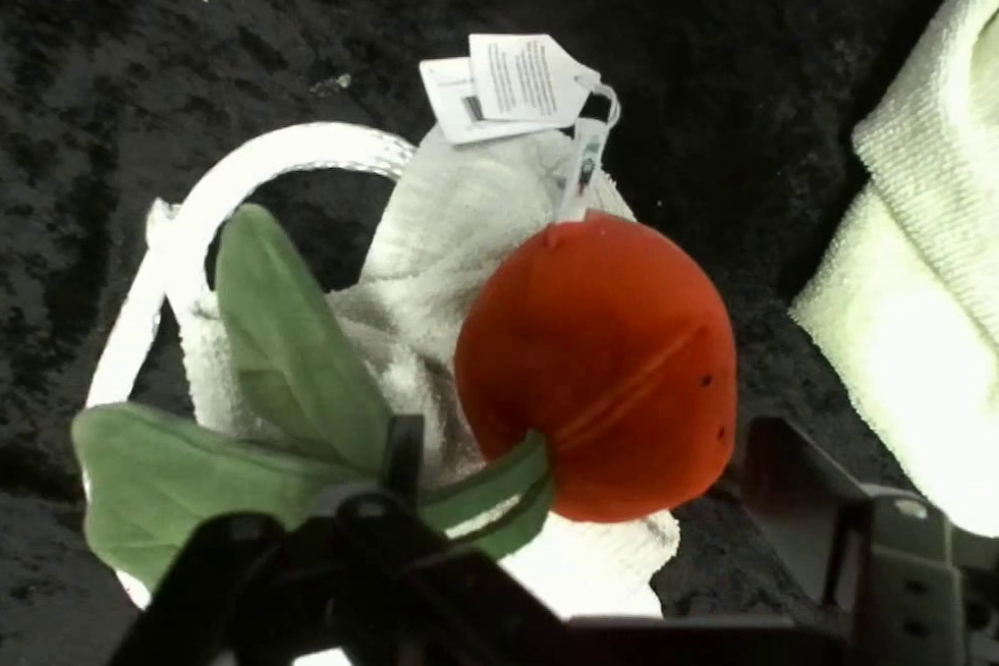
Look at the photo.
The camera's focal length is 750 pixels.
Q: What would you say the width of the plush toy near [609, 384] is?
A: It measures about 7.9 centimetres.
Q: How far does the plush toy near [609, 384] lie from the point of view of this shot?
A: About 18.0 centimetres.
